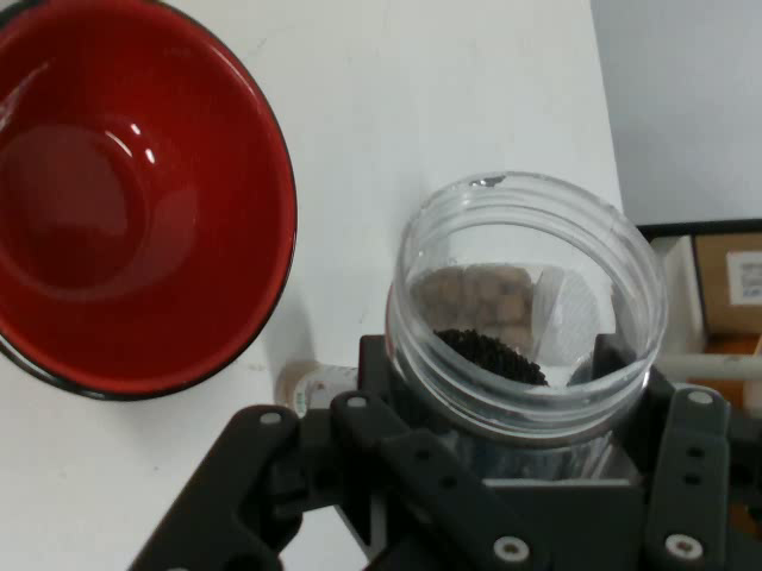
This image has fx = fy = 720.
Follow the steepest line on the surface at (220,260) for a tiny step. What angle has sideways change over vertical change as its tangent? 25°
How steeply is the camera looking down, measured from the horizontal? 39°
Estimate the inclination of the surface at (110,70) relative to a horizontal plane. 62°
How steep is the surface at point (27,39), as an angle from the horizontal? 58°
